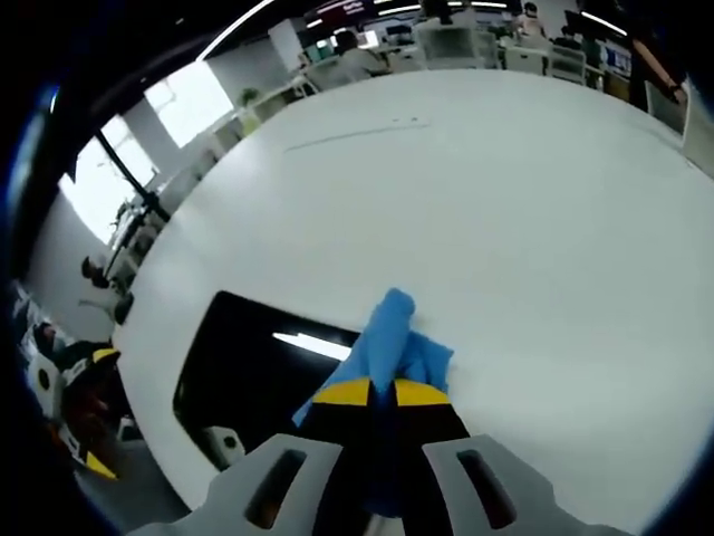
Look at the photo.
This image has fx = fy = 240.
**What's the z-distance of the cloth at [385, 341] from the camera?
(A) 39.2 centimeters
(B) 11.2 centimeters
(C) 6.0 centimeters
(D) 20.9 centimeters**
B

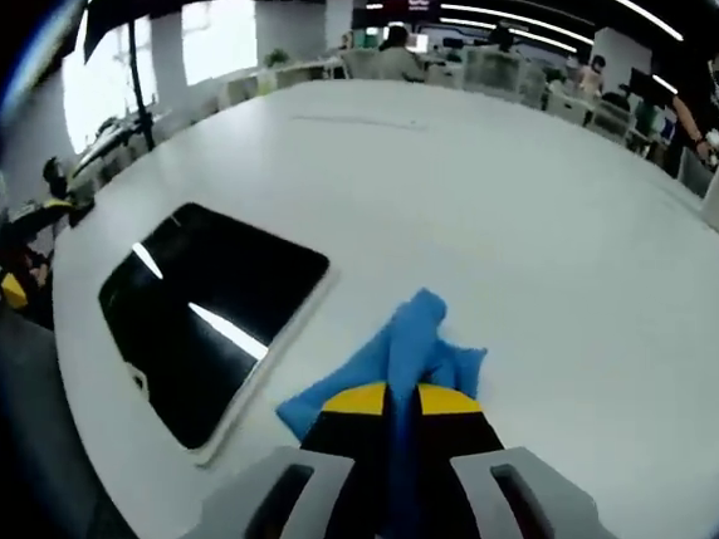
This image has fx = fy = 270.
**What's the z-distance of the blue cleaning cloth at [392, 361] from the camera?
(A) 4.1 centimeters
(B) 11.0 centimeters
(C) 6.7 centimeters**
B

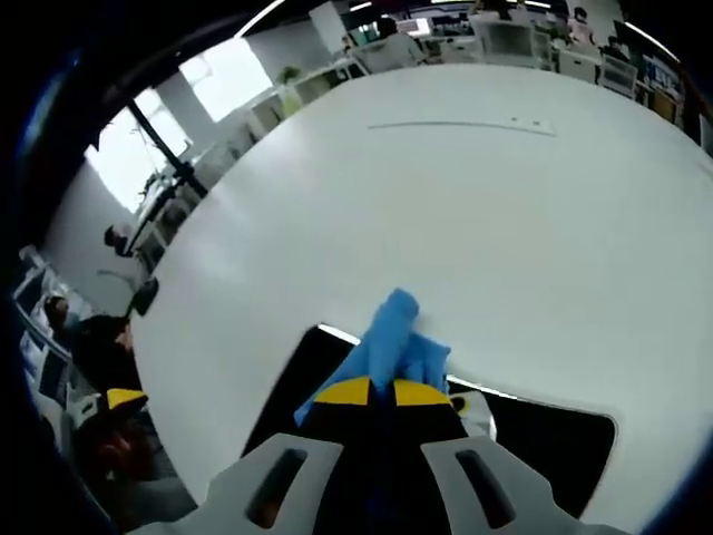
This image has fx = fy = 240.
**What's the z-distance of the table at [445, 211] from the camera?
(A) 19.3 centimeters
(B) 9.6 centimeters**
A

